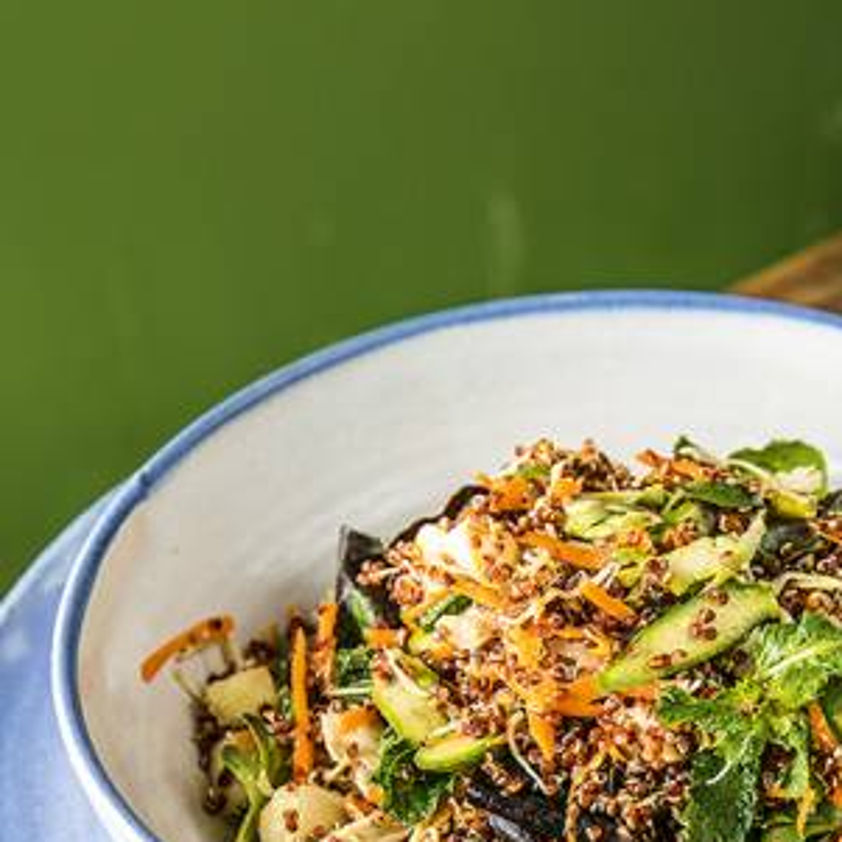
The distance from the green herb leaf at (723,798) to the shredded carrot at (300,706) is 10 centimetres.
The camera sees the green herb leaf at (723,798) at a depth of 60 centimetres.
